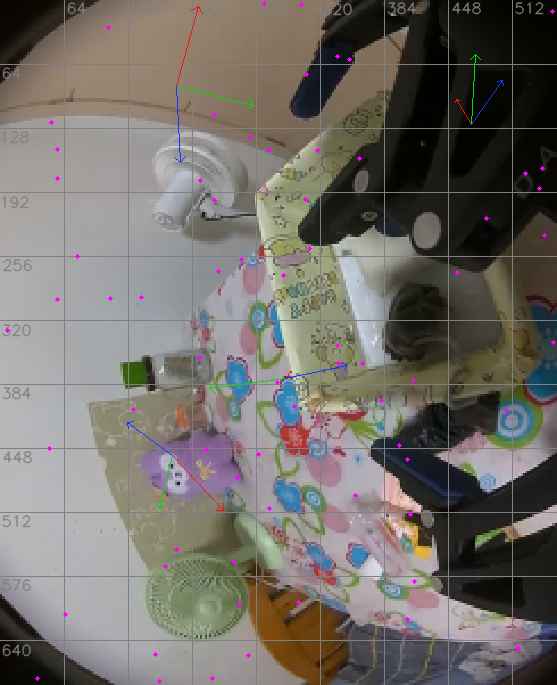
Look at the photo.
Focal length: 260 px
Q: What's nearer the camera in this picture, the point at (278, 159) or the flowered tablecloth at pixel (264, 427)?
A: The flowered tablecloth at pixel (264, 427).
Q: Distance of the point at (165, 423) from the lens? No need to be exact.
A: 56 centimeters.
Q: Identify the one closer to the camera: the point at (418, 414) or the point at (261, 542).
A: The point at (418, 414).
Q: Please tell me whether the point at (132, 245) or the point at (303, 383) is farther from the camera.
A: The point at (132, 245).
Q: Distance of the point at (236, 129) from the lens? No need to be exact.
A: 88 centimeters.
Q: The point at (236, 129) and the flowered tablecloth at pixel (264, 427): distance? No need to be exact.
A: 120 centimeters.
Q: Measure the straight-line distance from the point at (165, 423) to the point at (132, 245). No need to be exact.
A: 50 centimeters.
